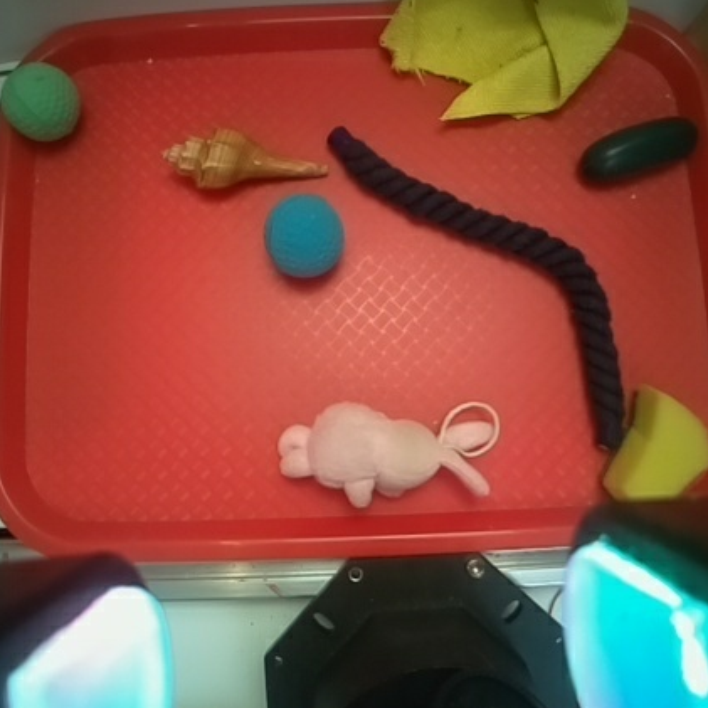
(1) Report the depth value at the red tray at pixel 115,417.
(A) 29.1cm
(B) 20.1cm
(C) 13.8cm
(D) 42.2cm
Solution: A
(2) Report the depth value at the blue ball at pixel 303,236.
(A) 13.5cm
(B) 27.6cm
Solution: B
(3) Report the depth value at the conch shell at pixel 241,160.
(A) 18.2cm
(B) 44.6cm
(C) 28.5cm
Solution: C
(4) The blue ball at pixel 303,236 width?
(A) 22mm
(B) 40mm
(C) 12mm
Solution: B
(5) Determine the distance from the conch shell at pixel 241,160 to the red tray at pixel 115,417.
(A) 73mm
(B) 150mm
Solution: B
